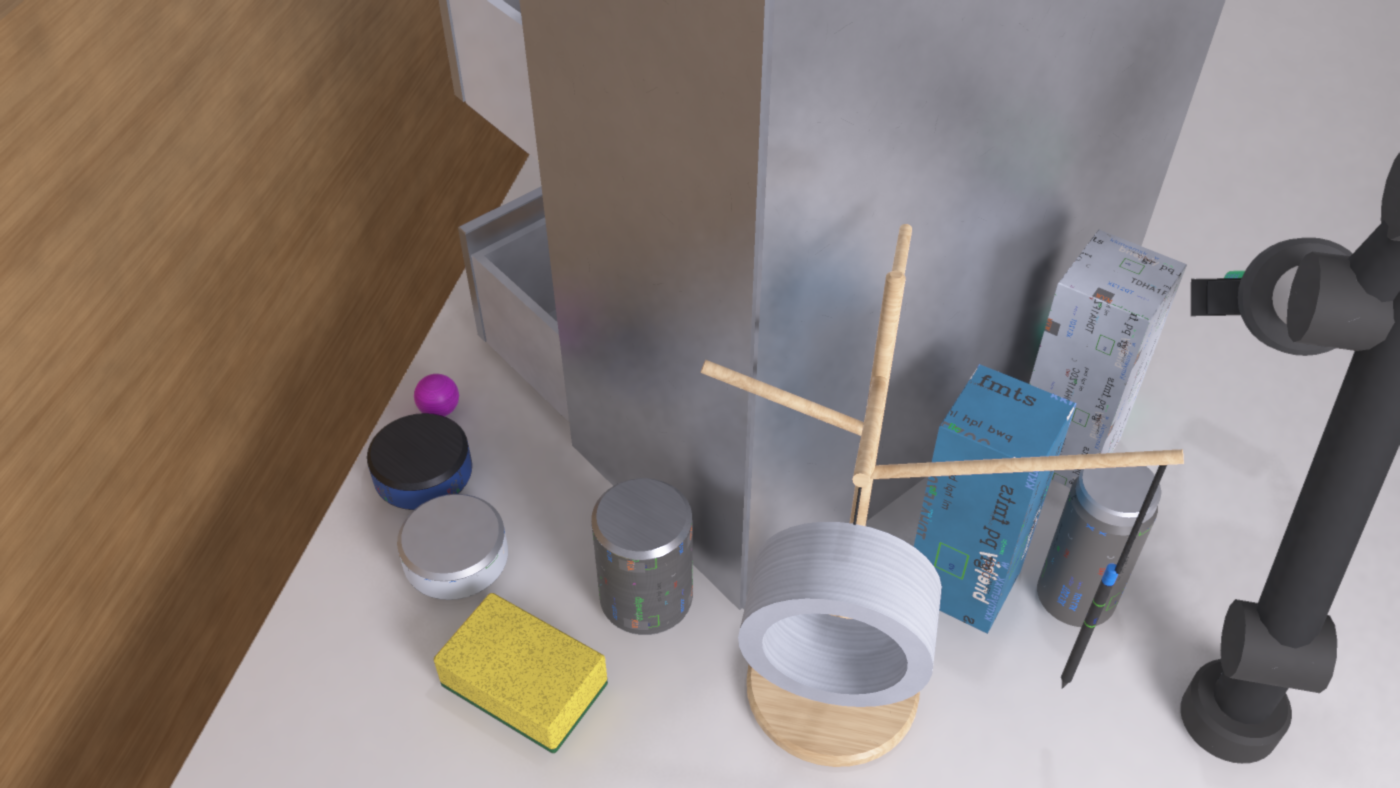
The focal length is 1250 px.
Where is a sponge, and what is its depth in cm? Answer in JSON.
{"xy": [522, 671], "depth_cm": 90.8}
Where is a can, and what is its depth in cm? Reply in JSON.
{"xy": [643, 555], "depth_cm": 89.3}
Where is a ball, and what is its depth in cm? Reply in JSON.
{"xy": [436, 394], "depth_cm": 109.6}
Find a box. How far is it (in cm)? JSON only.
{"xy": [1104, 339], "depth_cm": 94.7}
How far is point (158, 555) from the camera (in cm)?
110.8
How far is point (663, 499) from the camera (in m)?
0.924
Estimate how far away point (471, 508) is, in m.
1.013
